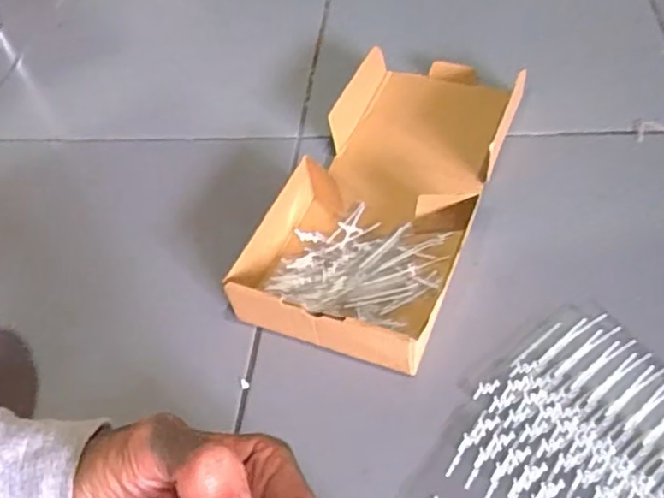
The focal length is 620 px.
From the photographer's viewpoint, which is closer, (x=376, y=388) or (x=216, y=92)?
(x=376, y=388)

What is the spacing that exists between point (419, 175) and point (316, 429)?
0.853 feet

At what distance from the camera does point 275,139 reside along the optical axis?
2.172 feet

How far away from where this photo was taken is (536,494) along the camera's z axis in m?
0.407

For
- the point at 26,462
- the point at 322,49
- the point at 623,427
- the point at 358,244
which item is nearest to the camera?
the point at 26,462

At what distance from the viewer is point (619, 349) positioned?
18.23 inches

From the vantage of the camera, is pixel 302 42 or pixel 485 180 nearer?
pixel 485 180

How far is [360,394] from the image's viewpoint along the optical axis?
0.471 m

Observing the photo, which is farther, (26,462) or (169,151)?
(169,151)

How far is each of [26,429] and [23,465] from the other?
17 mm

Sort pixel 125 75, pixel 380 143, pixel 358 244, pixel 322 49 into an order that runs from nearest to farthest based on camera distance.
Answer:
pixel 358 244 → pixel 380 143 → pixel 322 49 → pixel 125 75

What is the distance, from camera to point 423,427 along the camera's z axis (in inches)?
17.57

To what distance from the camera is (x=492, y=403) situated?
1.478ft

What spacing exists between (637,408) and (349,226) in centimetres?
27.2

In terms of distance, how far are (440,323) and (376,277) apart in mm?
66

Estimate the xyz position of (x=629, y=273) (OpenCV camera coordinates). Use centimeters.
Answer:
(27.2, 2.2, 56.9)

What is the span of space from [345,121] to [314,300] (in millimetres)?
200

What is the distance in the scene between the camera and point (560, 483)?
41.0 centimetres

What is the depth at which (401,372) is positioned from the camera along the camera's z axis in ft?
1.557

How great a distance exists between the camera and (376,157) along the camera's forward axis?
0.616 meters

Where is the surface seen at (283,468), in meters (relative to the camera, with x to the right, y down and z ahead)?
(-0.020, 0.092, 0.260)

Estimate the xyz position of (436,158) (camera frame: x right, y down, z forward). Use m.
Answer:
(0.101, -0.087, 0.598)

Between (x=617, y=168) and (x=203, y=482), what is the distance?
53.7cm
